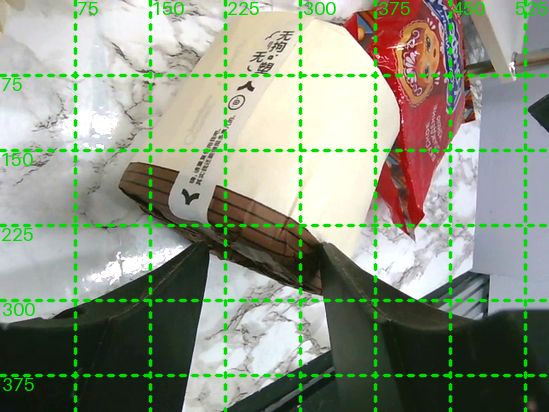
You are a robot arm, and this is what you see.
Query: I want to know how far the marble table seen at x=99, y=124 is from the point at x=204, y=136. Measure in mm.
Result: approximately 76 mm
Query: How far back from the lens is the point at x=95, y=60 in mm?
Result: approximately 174 mm
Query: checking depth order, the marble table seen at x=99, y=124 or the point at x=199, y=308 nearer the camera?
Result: the point at x=199, y=308
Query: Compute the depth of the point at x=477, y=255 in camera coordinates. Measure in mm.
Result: approximately 628 mm
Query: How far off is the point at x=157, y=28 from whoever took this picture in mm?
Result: approximately 193 mm
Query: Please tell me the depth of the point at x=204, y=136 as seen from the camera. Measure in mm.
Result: approximately 139 mm
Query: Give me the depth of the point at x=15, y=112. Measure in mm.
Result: approximately 153 mm
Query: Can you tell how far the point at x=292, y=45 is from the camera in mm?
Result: approximately 148 mm
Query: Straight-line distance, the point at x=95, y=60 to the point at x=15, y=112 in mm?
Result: approximately 47 mm
